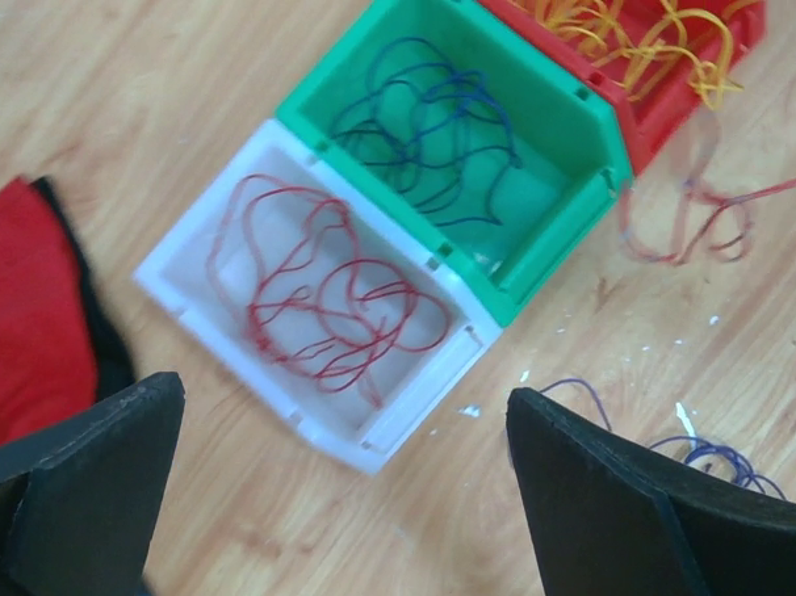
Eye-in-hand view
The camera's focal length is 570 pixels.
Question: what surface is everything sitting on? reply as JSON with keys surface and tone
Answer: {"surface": "wood-grain tabletop or floor", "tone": "light brown"}

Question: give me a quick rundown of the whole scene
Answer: Three open bins, white, green and red, sit in a diagonal row, holding red, blue and yellow stringy strands respectively. More red and blue strands lie loose to the right, and a red and black item is at the left edge. Two dark gripper fingers reach in from the bottom.

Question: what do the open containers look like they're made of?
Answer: They look like they're made of molded plastic.

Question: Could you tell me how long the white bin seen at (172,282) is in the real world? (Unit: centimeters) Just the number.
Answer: 18.3

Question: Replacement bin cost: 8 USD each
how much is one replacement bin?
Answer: 8 USD

